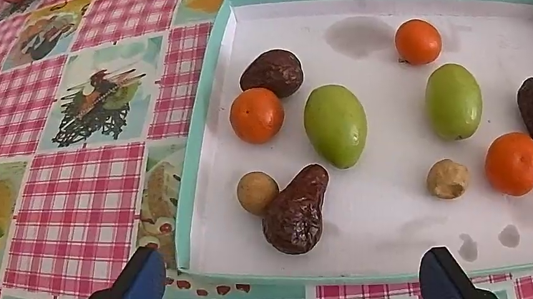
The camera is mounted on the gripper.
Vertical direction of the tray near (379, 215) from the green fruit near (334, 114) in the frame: down
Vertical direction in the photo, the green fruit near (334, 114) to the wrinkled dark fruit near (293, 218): down.
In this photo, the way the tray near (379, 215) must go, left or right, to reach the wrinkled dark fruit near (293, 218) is left.
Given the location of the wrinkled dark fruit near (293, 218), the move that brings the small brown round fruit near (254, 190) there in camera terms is 2.2 centimetres right, 1.3 centimetres down and 1.6 centimetres back.
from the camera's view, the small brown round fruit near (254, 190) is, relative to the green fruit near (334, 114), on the left.
